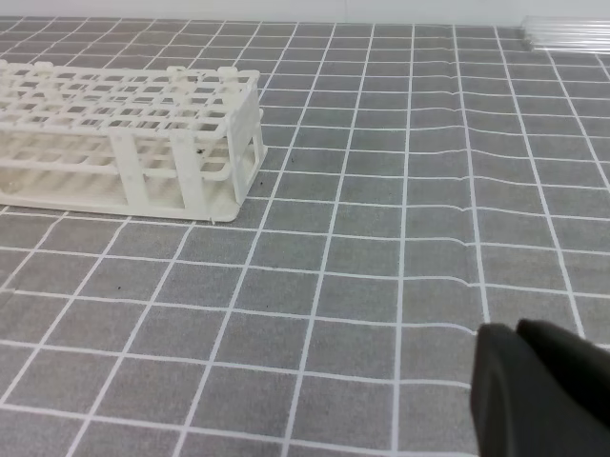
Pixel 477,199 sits 40.3 cm from the camera.
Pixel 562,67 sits 58.1 cm from the camera.
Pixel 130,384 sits 28.9 cm from the camera.
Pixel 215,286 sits 34.3 cm from the camera.
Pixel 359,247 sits 36.7 cm from the camera.
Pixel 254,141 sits 42.6 cm from the camera.
